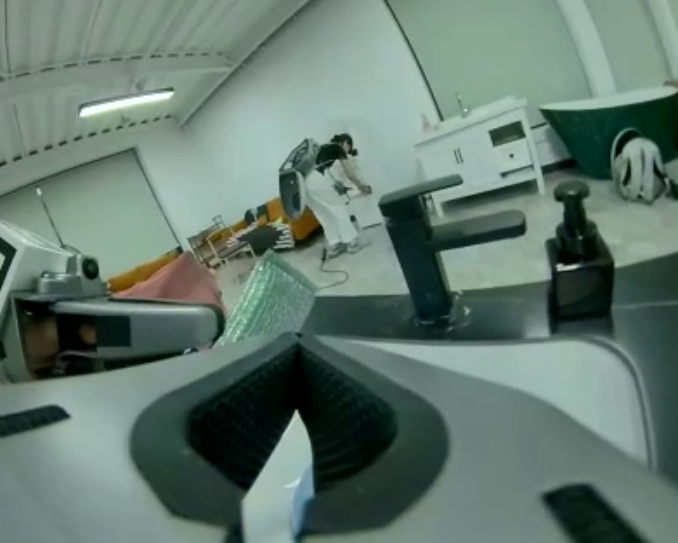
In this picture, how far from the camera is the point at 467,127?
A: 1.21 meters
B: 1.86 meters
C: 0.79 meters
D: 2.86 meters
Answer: B
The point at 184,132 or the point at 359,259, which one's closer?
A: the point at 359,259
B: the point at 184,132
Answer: A
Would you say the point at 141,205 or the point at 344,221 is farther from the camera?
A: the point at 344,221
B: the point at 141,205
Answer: B
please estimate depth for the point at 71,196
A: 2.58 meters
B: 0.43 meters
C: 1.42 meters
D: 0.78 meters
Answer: A
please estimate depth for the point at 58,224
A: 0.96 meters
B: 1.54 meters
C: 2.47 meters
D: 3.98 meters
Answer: C
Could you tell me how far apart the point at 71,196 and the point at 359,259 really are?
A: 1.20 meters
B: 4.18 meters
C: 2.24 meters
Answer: B
